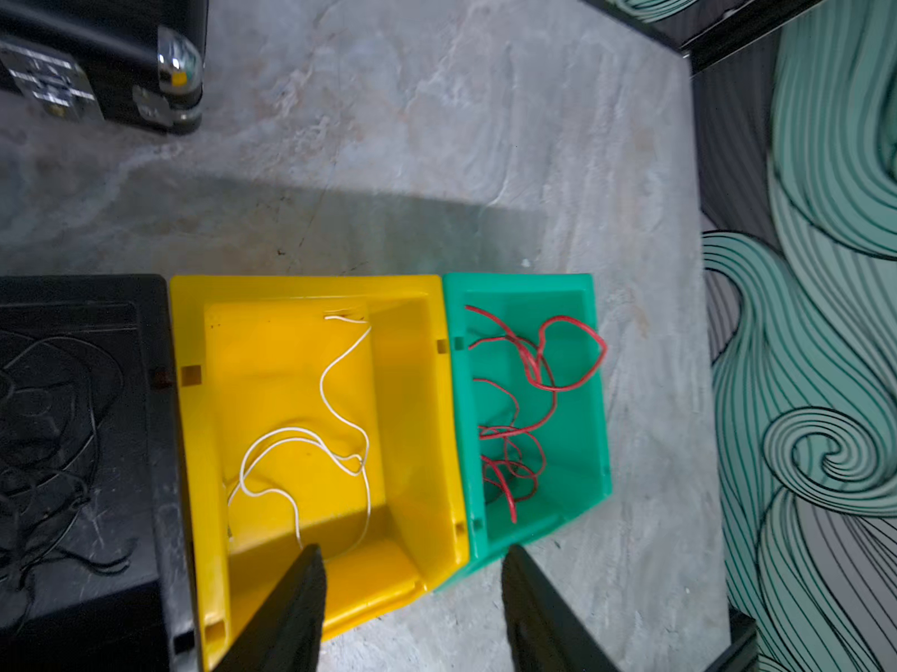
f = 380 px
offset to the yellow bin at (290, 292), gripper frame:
left by 49 mm, then up by 36 mm, then forward by 89 mm
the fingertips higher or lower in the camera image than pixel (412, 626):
higher
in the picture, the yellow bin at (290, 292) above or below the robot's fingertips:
above
